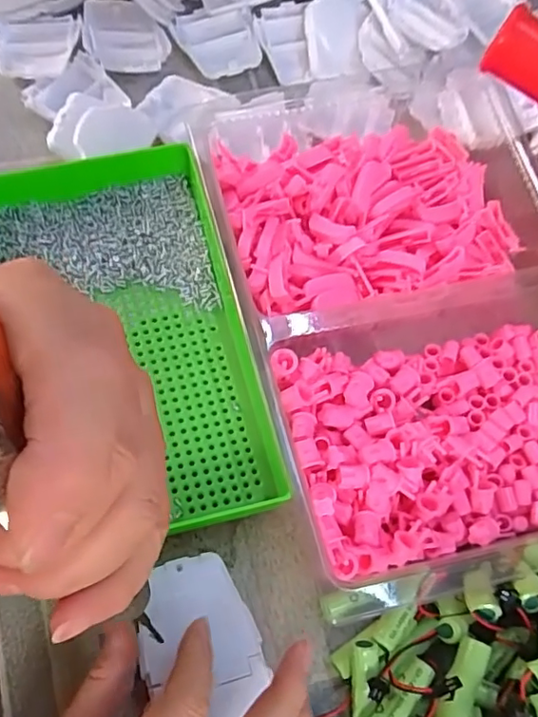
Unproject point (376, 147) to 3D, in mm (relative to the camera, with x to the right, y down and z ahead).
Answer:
(68, -129, 409)

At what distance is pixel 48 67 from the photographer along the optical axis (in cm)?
44.8

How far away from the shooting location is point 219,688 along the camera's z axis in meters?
0.239

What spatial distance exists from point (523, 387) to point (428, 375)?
0.194 ft

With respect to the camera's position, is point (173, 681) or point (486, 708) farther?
point (486, 708)

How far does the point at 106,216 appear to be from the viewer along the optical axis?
1.266 ft

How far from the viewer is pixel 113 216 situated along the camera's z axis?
38.6 cm

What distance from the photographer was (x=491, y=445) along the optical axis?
0.339 metres

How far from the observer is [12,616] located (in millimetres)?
271

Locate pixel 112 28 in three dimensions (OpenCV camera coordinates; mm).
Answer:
(-121, -237, 471)

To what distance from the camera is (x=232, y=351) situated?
355 millimetres

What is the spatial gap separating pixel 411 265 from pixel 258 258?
0.309 ft

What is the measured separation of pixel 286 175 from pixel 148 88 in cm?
14.6

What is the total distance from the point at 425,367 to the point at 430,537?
0.113 metres

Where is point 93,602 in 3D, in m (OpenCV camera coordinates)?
(-0.047, 0.066, 0.133)

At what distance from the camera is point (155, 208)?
15.30 inches

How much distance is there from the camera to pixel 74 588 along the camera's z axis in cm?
13.0

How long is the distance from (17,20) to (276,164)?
24.4 centimetres

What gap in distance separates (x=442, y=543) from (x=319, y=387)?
0.366 ft
